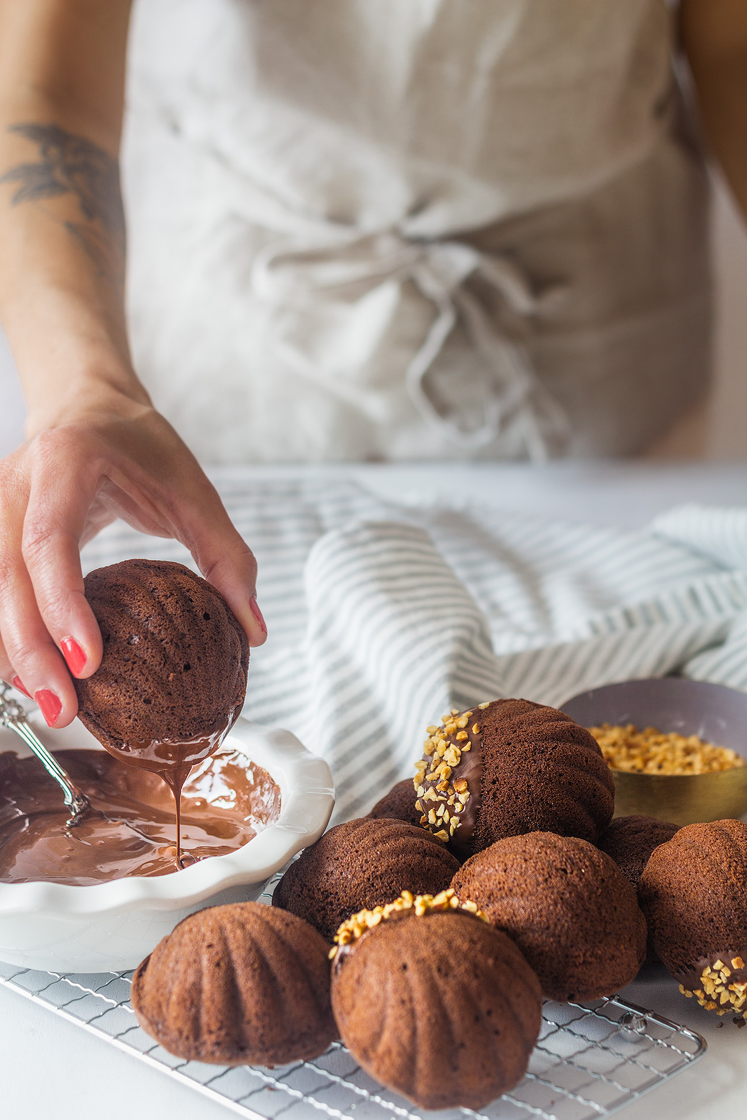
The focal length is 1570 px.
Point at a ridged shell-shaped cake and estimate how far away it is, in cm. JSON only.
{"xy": [437, 1007], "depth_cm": 49.7}
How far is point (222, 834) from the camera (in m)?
0.646
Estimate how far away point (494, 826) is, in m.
0.607
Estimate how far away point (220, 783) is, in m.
0.682
